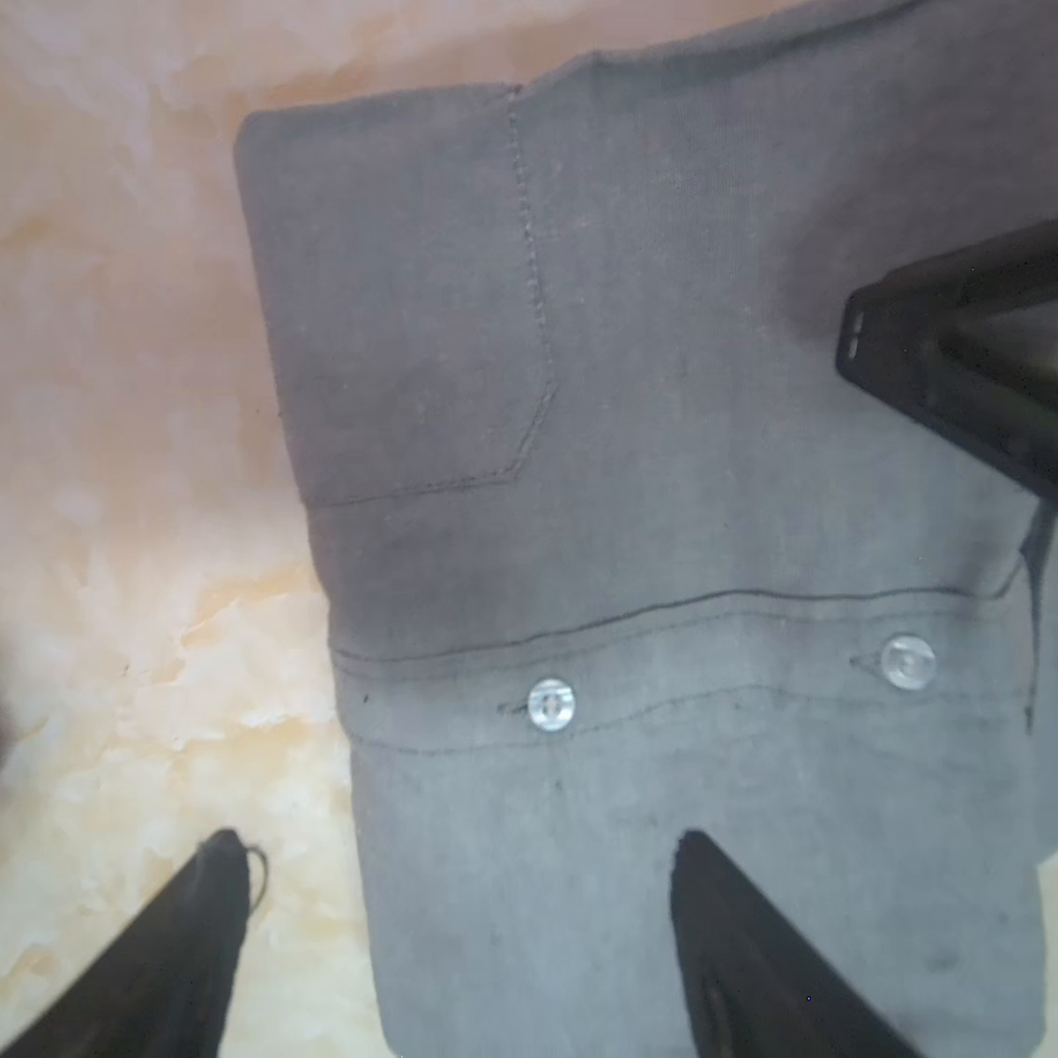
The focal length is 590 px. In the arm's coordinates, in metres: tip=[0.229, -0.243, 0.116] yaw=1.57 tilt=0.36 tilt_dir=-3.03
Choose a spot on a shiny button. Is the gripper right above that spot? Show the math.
Shiny button: pixel (549, 696)
Where the gripper would land: (459, 716)
Error right in the image ≈ 0.023 m
Error up in the image ≈ 0.006 m
Image right, in the arm's axes = (cos(yaw), sin(yaw)) = (cos(1.57), sin(1.57)) = (0.001, 1.000)
Image up, in the arm's axes = (-sin(yaw), cos(yaw)) = (-1.000, 0.001)
Move = error right · image right + error up · image up = 0.023 · (0.001, 1.000) + 0.006 · (-1.000, 0.001) = (-0.006, 0.023) m
Target = tip + move = (0.229, -0.243) + (-0.006, 0.023) = (0.223, -0.220) m
Length of the move = √((-0.006)² + 0.023²) = 0.024 m
Lined up (within 0.02 m)? 0.024 ≥ 0.02, so no
